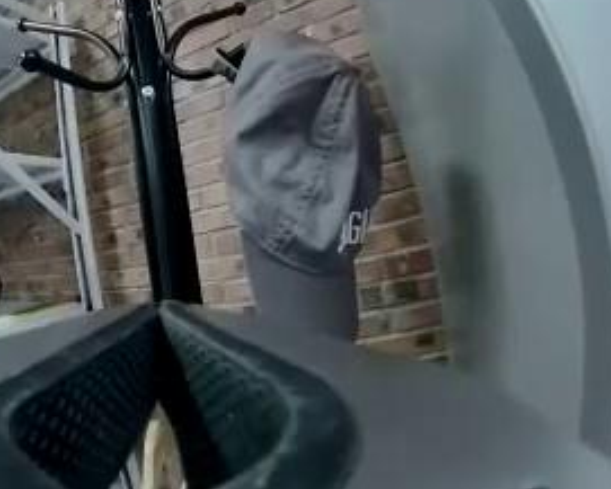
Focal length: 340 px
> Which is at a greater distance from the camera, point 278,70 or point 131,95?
point 131,95
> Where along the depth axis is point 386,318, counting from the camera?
about 81.1 cm
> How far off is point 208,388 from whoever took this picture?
about 9.4 cm
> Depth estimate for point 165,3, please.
about 75.0 cm
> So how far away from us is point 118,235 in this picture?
about 87.5 cm
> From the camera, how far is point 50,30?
about 28.8 cm
